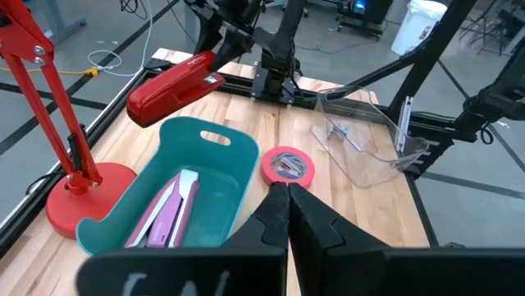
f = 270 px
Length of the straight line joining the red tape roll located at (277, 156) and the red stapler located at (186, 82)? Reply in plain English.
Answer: About 27 cm, straight-line.
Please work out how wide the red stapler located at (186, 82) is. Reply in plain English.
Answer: My estimate is 6 cm.
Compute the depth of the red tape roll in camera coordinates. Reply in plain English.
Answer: 60 cm or so.
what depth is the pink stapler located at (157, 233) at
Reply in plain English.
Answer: Its depth is about 42 cm.
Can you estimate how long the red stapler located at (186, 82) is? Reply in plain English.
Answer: Roughly 14 cm at its longest.
